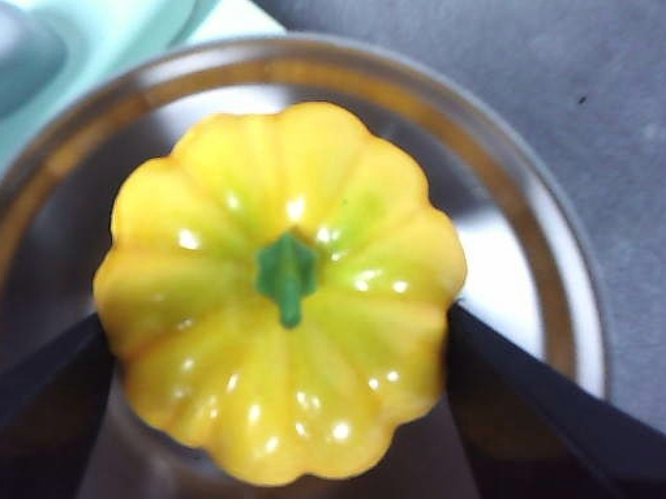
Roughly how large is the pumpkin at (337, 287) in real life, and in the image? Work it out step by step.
True size ≈ 6.6 cm
Edge pixels: (102, 321), (465, 270)
Size in the image = √((465 − 102)² + (321 − 270)²) = 367 px
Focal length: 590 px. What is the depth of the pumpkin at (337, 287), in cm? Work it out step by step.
Distance from the camera = focal length × true size ÷ size in the image = 590 × 6.6 ÷ 367 = 10.6 cm
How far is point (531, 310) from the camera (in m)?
0.139
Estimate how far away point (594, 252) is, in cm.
28.8
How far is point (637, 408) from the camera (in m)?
0.283
